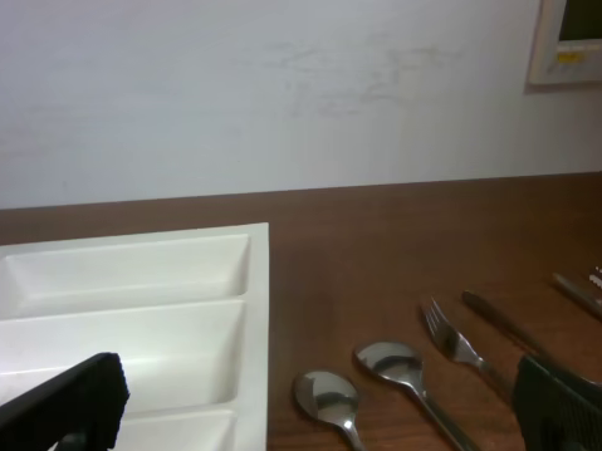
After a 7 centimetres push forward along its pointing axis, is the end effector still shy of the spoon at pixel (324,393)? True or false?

true

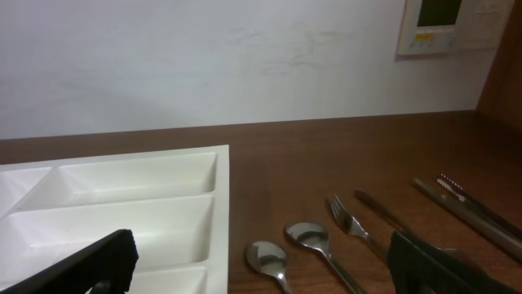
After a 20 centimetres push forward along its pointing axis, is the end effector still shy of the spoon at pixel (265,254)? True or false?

false

